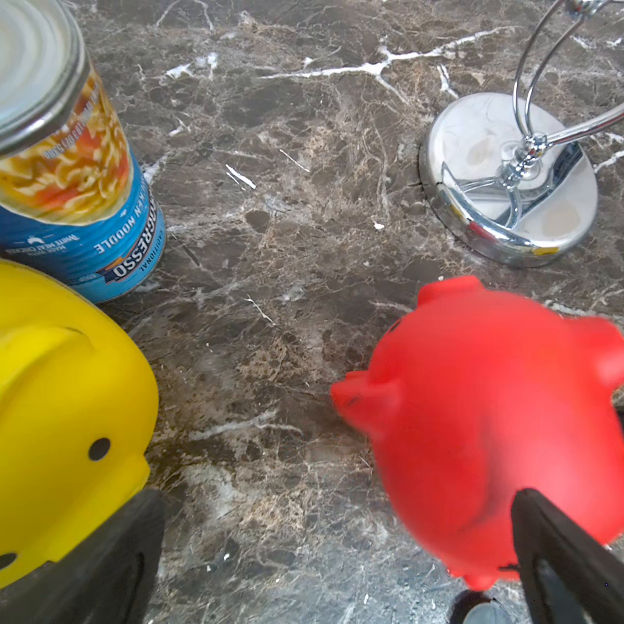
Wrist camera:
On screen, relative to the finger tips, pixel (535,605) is lower.
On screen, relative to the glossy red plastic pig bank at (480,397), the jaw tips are lower.
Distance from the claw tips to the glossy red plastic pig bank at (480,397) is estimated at 6 cm.
